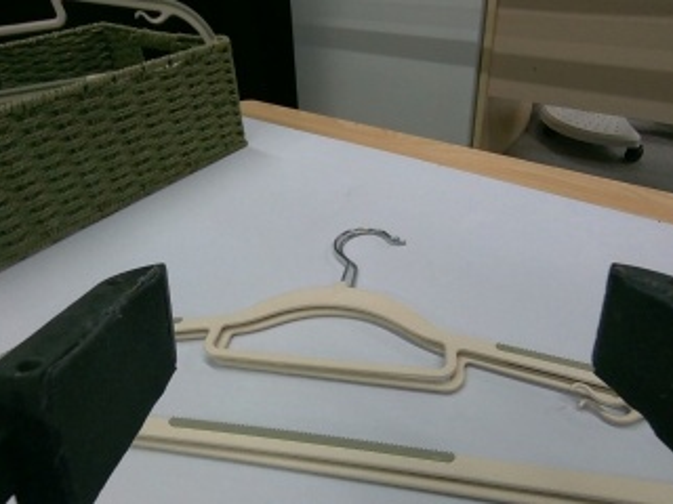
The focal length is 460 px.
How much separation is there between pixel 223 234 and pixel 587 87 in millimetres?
1273

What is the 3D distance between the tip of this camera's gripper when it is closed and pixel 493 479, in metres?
0.154

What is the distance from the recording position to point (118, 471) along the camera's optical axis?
230 millimetres

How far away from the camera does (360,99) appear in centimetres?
166.8

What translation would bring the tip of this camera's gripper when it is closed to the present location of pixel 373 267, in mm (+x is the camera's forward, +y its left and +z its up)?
(235, -18, -6)

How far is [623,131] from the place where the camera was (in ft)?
5.396

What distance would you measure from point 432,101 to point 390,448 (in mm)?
1463

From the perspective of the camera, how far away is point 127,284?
3.16 inches

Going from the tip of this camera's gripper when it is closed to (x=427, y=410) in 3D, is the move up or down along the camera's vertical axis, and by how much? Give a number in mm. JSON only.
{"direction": "down", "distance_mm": 79}

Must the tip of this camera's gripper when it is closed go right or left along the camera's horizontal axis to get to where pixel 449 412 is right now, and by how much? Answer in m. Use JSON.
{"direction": "right", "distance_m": 0.050}

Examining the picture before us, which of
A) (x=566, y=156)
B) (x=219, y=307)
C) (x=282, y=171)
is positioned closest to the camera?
(x=219, y=307)

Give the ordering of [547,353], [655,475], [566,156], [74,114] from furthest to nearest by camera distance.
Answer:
[566,156], [74,114], [547,353], [655,475]

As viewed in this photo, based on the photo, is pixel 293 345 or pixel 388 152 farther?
pixel 388 152

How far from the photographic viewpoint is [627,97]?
1223 millimetres

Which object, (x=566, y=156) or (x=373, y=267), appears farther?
(x=566, y=156)

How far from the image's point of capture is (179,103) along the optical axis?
1.505 ft

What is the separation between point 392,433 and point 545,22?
4.482ft

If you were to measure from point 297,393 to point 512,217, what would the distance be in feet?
0.790

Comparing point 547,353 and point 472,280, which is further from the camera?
point 472,280

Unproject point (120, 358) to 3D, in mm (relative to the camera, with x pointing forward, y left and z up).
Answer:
(73, 34, -17)

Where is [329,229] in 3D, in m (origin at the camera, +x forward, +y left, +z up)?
(0.394, 0.006, 0.019)

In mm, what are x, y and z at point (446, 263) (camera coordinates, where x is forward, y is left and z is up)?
(346, -84, -9)

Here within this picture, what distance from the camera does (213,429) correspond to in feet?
0.797

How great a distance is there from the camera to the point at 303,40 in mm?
1659

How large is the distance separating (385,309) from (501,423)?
0.325 ft

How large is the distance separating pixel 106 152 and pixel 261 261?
187 mm

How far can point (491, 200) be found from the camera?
0.411 m
